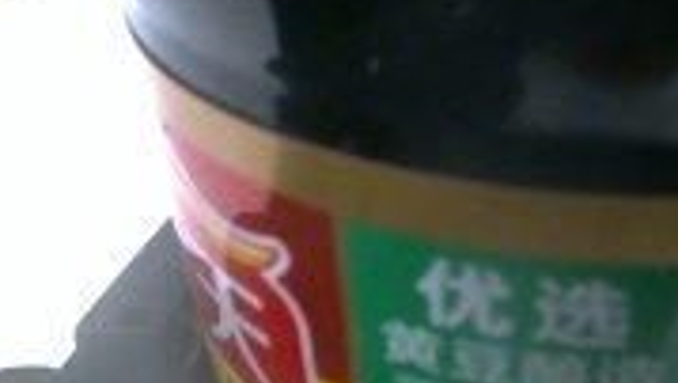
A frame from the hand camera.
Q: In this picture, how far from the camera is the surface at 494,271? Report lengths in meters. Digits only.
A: 0.032
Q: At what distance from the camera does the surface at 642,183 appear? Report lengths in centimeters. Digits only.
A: 2.9
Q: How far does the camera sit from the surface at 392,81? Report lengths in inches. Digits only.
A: 1.2
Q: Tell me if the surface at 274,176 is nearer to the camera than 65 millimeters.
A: Yes.
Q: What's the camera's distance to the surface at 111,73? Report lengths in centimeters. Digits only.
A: 33.1
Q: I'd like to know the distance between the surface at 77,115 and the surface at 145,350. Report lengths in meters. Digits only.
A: 0.252
